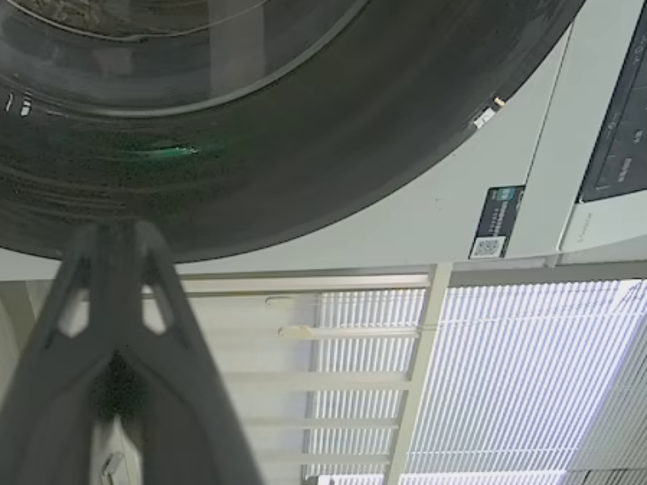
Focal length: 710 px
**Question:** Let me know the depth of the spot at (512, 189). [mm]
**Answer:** 490mm

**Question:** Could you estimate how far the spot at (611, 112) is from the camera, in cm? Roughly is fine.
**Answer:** 47cm

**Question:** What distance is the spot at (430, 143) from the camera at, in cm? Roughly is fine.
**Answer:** 40cm

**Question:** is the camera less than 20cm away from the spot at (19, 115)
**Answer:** No

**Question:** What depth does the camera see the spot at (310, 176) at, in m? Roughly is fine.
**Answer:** 0.41m

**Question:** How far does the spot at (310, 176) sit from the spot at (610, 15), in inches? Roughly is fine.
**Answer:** 7in

